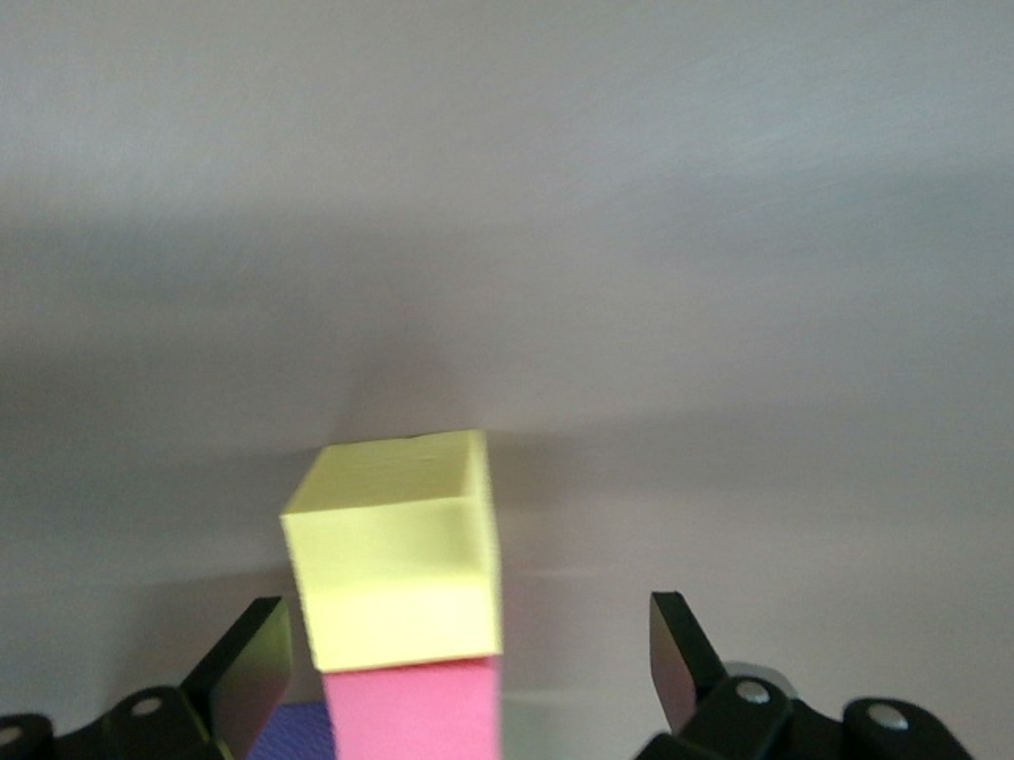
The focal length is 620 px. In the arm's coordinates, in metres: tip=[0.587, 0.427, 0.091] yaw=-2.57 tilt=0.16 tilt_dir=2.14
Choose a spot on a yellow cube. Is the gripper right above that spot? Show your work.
Yellow cube: pixel (398, 547)
Where the gripper would land: (475, 546)
Gap right in the picture ≈ -0.024 m
Gap up in the picture ≈ 0.001 m
Picture right, in the arm's axes = (cos(yaw), sin(yaw)) = (cos(-2.57), sin(-2.57)) = (-0.841, -0.541)
Picture up, in the arm's axes = (-sin(yaw), cos(yaw)) = (0.541, -0.841)
Move = gap right × picture right + gap up × picture up = -0.024 × (-0.841, -0.541) + 0.001 × (0.541, -0.841) = (0.021, 0.012) m
New position = tip + move = (0.587, 0.427) + (0.021, 0.012) = (0.608, 0.439) m
Length of the move = √(0.021² + 0.012²) = 0.024 m
Lined up (within 0.02 m)? 0.024 ≥ 0.02, so no
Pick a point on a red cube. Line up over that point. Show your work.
Red cube: pixel (414, 711)
Where the gripper would land: (475, 546)
Gap right in the picture ≈ -0.024 m
Gap up in the picture ≈ -0.070 m
Picture right, in the arm's axes = (cos(yaw), sin(yaw)) = (cos(-2.57), sin(-2.57)) = (-0.841, -0.541)
Picture up, in the arm's axes = (-sin(yaw), cos(yaw)) = (0.541, -0.841)
Move = gap right × picture right + gap up × picture up = -0.024 × (-0.841, -0.541) + (-0.070) × (0.541, -0.841) = (-0.018, 0.072) m
New position = tip + move = (0.587, 0.427) + (-0.018, 0.072) = (0.569, 0.499) m
Length of the move = √((-0.018)² + 0.072²) = 0.074 m
Lined up already (within 0.02 m)? 0.074 ≥ 0.02, so no
